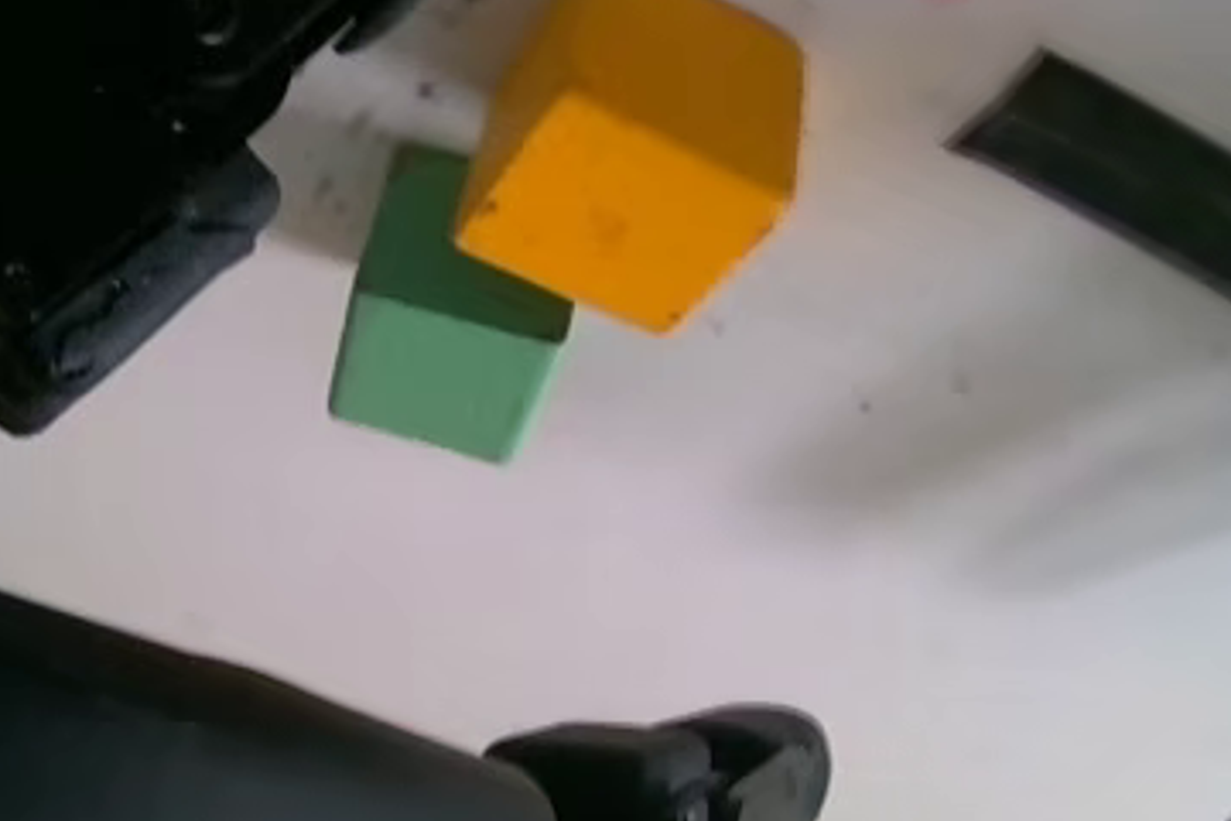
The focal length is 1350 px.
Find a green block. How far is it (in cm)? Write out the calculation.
Position in the image: (449, 354)
Opposite edges: (361, 276), (564, 334)
Apparent span = √((564 − 361)² + (334 − 276)²) = 211 px
Actual span ≈ 4.5 cm
Distance from the camera = focal length × actual span ÷ apparent span = 1350 × 4.5 ÷ 211 = 28.8 cm
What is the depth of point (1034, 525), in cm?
38.1
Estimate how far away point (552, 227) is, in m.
0.255
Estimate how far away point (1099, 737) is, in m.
0.475
